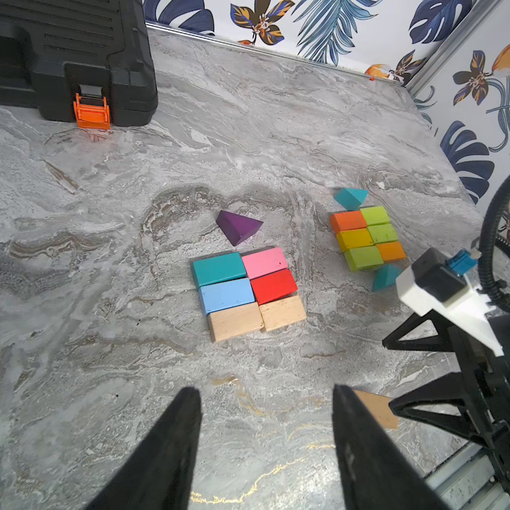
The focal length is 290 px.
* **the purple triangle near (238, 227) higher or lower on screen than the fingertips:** higher
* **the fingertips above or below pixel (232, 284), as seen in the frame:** below
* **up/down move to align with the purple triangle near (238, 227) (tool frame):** 6.5 cm down
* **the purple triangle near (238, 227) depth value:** 37.4 cm
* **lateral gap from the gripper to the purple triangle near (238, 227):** 3.8 cm to the left
